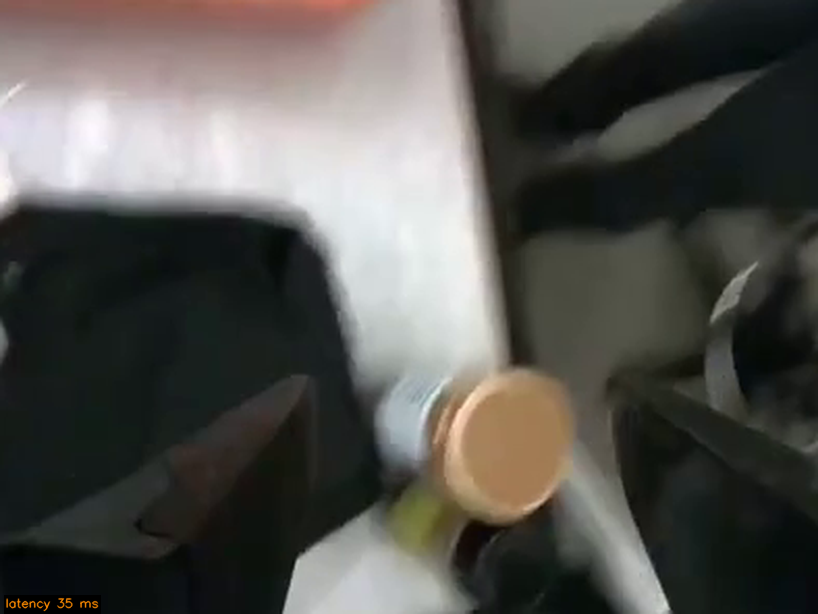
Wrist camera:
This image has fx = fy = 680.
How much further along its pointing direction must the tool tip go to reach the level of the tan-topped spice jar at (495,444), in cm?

14.6 cm

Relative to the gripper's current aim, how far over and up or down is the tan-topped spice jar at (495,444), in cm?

Right by 2.4 cm; down by 10.0 cm

